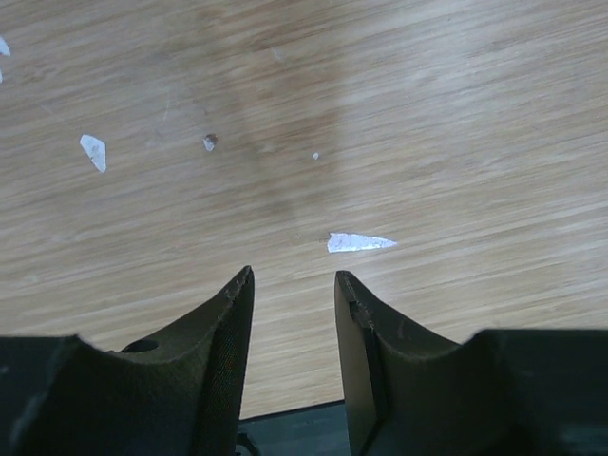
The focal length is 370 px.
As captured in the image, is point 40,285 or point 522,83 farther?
point 40,285

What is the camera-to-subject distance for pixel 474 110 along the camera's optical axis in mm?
154

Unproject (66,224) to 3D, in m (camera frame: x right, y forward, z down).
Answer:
(-0.111, 0.173, -0.003)

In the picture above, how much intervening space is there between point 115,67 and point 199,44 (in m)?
0.032

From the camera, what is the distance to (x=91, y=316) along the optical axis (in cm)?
20.8

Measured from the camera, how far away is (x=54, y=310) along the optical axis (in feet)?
0.668

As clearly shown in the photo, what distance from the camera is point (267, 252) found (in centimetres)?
19.1

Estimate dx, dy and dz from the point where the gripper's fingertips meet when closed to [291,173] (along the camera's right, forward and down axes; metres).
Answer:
(-0.003, 0.016, -0.043)

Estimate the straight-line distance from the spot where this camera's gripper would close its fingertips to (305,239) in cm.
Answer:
4.1

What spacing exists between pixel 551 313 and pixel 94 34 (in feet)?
0.924

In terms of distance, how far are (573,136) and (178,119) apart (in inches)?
6.72

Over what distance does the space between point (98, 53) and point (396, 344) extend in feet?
0.455

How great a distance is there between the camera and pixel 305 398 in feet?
0.894

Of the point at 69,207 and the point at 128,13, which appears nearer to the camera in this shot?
the point at 128,13

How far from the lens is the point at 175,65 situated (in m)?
0.136

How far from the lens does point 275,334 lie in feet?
0.750

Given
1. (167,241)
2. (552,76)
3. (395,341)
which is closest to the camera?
(395,341)

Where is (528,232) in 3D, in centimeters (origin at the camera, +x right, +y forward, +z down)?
(11.8, 19.5, 0.1)

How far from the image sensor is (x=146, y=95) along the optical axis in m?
0.142

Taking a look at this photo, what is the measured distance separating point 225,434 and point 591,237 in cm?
21.3

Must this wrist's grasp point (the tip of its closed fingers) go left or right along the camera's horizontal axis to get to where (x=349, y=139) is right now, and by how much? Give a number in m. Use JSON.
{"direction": "right", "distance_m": 0.022}

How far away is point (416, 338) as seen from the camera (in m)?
0.078

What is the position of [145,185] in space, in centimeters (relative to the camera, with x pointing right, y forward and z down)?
(-7.0, 16.4, -2.0)

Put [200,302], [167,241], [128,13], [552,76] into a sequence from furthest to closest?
[200,302] > [167,241] > [552,76] > [128,13]

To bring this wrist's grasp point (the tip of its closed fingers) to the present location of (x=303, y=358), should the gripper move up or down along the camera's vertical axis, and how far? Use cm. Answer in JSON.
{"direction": "down", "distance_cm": 6.6}

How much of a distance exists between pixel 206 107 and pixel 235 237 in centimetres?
6.4

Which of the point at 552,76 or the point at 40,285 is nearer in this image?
the point at 552,76
